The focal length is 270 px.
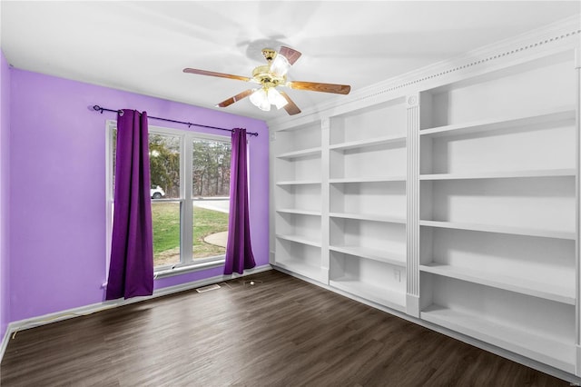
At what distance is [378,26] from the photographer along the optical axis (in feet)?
6.41

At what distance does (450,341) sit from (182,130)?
3927mm

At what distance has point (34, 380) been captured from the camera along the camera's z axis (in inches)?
77.2

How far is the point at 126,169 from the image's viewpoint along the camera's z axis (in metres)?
3.07

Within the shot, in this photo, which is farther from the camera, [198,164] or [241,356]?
[198,164]

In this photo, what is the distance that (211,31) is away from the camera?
79.0 inches

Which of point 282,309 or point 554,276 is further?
point 282,309

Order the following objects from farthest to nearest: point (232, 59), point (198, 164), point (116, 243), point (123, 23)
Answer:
point (198, 164) > point (116, 243) > point (232, 59) > point (123, 23)

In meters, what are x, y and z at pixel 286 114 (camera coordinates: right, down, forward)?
(-0.06, -1.25, 4.23)

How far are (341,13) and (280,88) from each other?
4.74ft

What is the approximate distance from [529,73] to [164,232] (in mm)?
4329

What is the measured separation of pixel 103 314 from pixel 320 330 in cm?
240

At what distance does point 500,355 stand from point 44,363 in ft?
12.3

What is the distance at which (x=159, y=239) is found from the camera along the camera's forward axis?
366 cm

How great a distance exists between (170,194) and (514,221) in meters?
3.88

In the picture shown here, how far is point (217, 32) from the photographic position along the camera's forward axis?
2.02 m

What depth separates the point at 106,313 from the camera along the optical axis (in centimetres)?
297

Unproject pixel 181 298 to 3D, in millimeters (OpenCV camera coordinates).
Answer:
(-1400, 1342, 3404)

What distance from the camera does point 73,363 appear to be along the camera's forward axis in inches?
84.2

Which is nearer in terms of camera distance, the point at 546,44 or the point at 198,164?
the point at 546,44

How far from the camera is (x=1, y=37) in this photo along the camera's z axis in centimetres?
208

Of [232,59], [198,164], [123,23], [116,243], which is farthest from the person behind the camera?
[198,164]

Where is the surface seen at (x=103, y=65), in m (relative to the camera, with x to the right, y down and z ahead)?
(-1.81, -1.23, 2.56)
